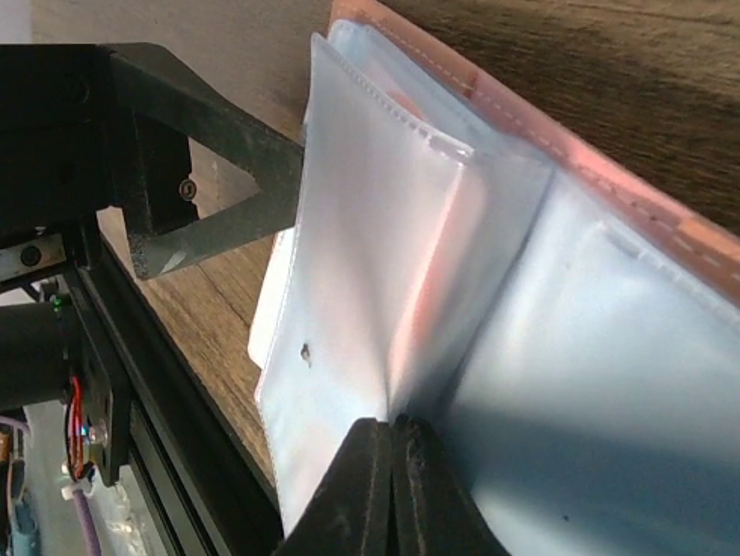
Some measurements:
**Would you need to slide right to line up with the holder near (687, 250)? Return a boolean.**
true

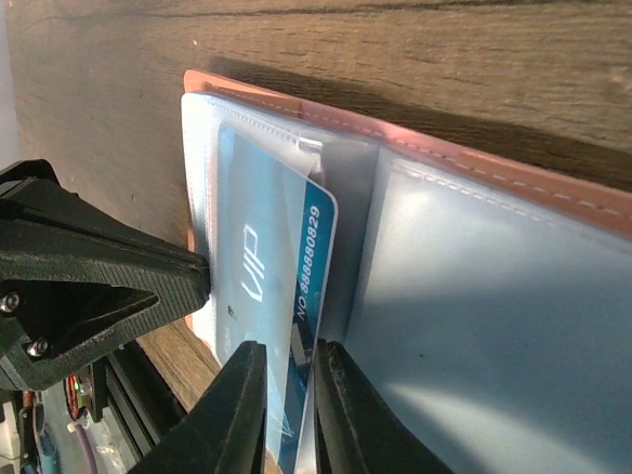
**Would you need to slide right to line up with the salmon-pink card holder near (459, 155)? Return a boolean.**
true

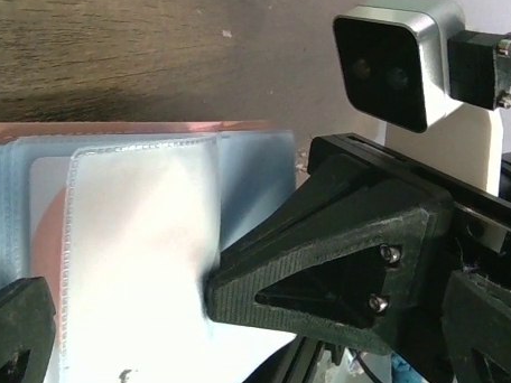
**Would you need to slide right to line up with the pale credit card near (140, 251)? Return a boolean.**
false

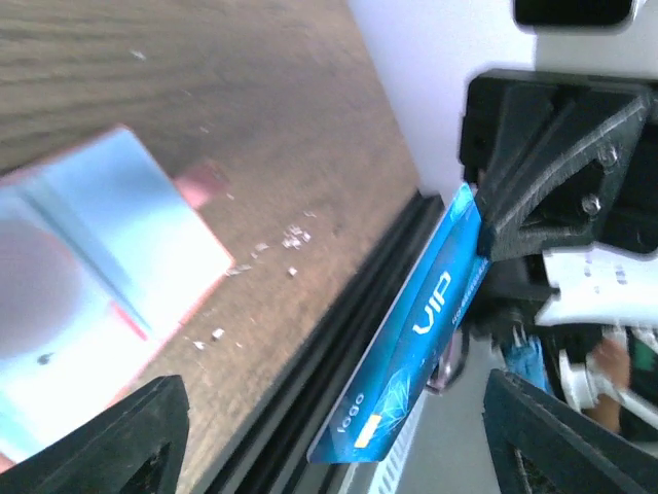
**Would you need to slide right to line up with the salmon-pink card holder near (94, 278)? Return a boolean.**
false

